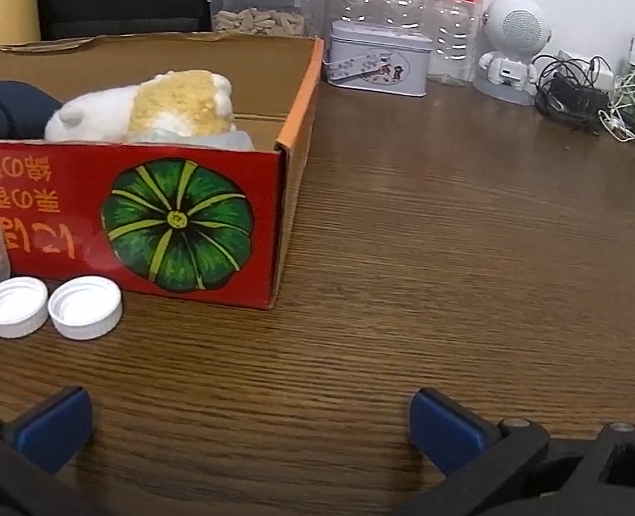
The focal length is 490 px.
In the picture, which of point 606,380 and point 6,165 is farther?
point 606,380

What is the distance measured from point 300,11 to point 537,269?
0.346 m

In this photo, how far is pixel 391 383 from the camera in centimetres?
17.6

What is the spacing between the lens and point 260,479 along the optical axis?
0.453 feet

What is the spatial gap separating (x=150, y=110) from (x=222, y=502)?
182 mm

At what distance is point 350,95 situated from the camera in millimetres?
473

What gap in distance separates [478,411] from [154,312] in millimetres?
133

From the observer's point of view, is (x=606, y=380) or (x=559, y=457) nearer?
(x=559, y=457)

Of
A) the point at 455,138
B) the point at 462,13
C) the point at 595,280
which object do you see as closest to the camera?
the point at 595,280

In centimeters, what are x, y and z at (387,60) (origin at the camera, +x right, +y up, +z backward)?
(7.6, 20.2, -47.3)

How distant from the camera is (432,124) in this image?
42.3cm

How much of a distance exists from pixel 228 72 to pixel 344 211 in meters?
0.167

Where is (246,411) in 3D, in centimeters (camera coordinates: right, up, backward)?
(-2.3, -5.2, -15.9)

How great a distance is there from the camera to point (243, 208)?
0.169m

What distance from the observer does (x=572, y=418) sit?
0.167 m

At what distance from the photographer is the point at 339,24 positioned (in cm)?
48.8

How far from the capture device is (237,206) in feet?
0.553
